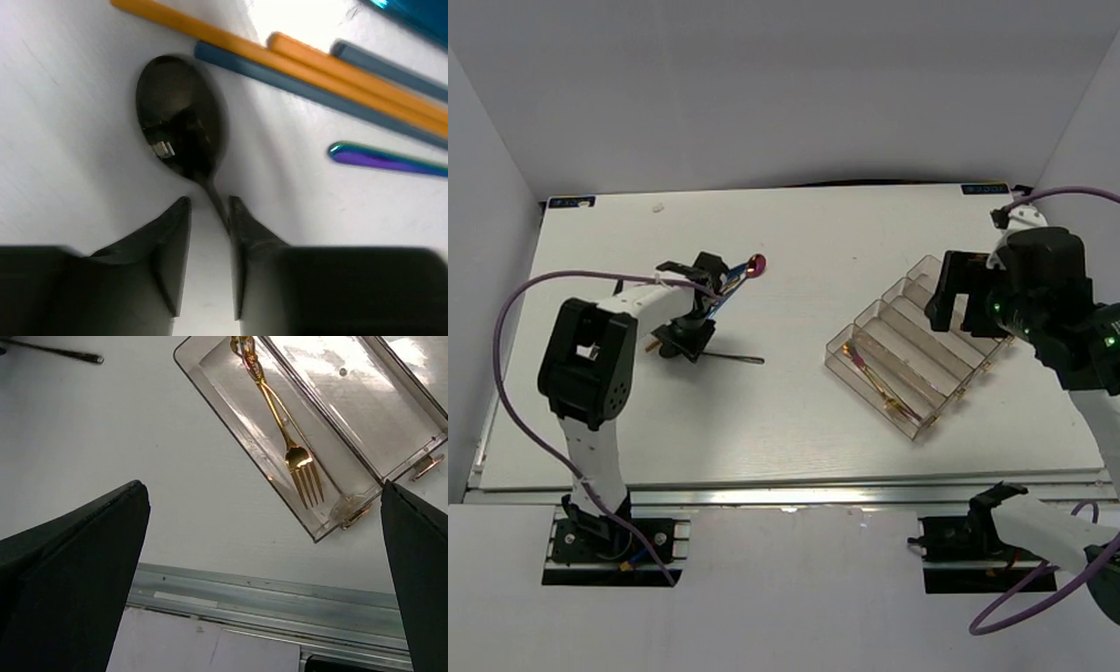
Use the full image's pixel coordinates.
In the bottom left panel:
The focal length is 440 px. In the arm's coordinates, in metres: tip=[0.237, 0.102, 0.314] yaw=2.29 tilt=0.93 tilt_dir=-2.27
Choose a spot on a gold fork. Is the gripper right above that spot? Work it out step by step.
Gold fork: pixel (282, 420)
Where the gripper would land: (337, 466)
Offset right in the image ≈ -0.057 m
Offset up in the image ≈ 0.049 m
Image right, in the arm's axes = (cos(yaw), sin(yaw)) = (cos(2.29), sin(2.29)) = (-0.659, 0.752)
Image up, in the arm's axes = (-sin(yaw), cos(yaw)) = (-0.752, -0.659)
Move = offset right · image right + offset up · image up = -0.057 · (-0.659, 0.752) + 0.049 · (-0.752, -0.659) = (0.001, -0.075) m
New position = tip + move = (0.237, 0.102) + (0.001, -0.075) = (0.238, 0.027) m
Distance to move = √(0.001² + (-0.075)²) = 0.075 m
Lined up (within 0.02 m)? 0.075 ≥ 0.02, so no
